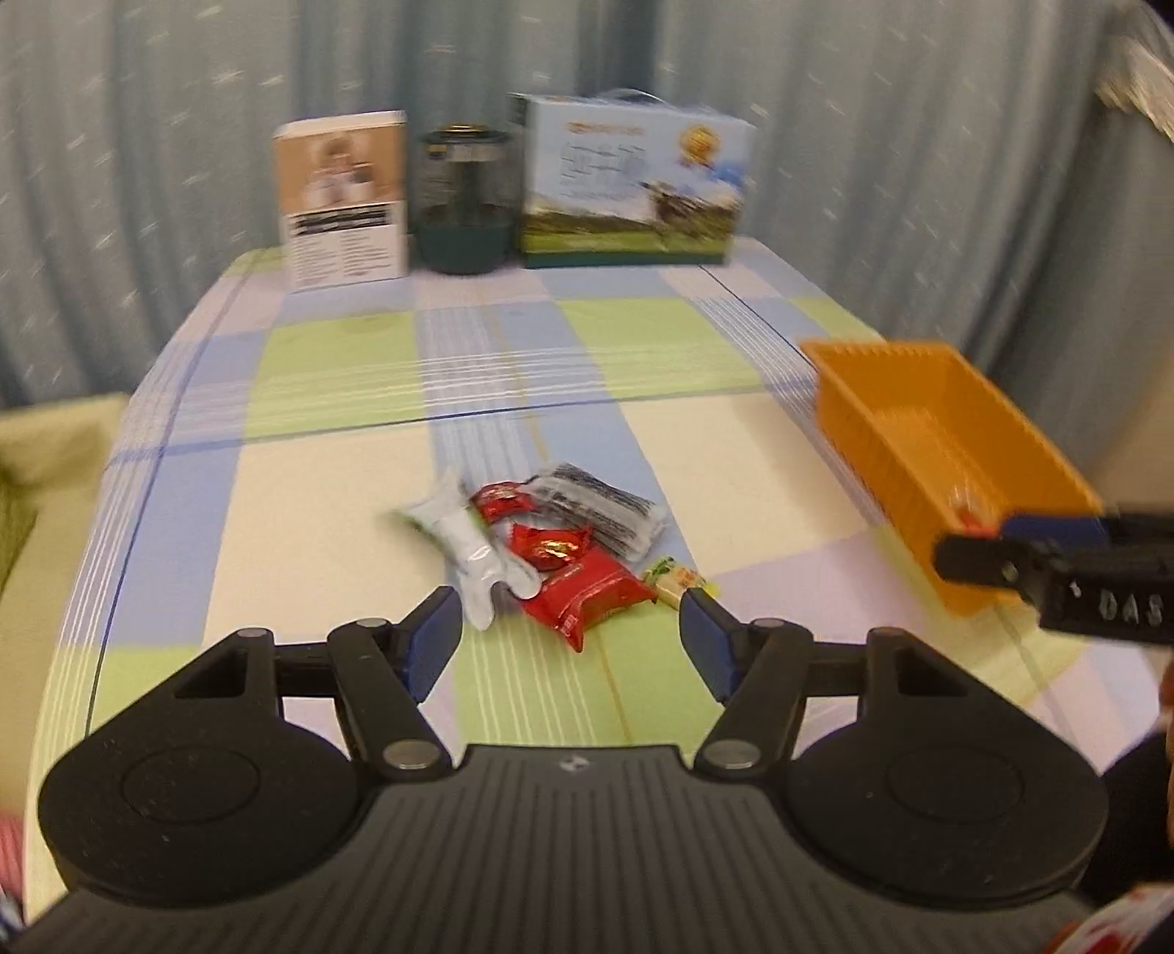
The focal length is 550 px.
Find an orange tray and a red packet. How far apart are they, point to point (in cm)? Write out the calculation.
Orange tray: at (935, 442), depth ≈ 45.0 cm
Red packet: at (596, 584), depth ≈ 27.5 cm
Gap across the image ≈ 35.2 cm
Depth gap = 45.0 − 27.5 = 17.5 cm
Distance = √(gap across the image² + depth gap²) = √(35.2² + 17.5²) = 39.3 cm
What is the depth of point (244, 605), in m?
0.273
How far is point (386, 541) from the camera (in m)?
0.320
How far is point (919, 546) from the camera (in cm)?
32.8
